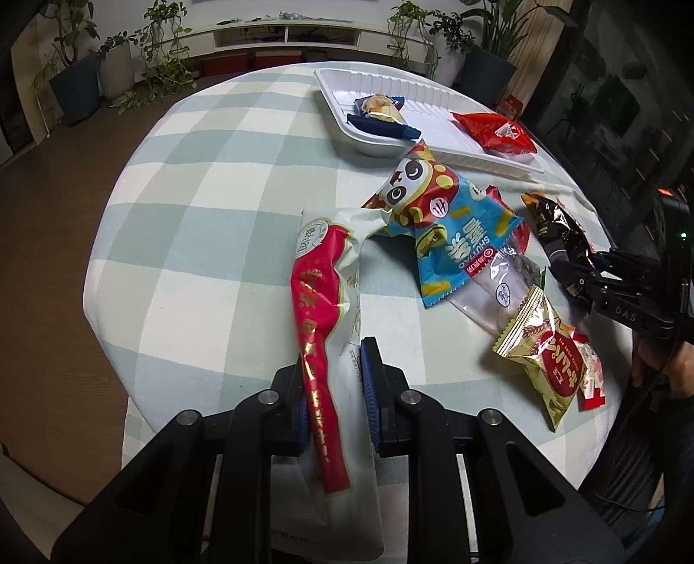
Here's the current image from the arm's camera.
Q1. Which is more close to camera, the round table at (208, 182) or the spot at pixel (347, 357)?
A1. spot at pixel (347, 357)

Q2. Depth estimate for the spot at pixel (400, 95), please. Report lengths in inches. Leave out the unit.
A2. 12

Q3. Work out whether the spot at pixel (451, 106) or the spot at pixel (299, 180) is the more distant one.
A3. spot at pixel (451, 106)

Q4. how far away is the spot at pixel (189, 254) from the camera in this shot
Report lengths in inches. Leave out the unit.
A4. 6

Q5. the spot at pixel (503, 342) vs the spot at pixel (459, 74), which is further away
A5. spot at pixel (459, 74)

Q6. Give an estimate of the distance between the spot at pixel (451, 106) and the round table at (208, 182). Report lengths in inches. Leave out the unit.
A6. 15

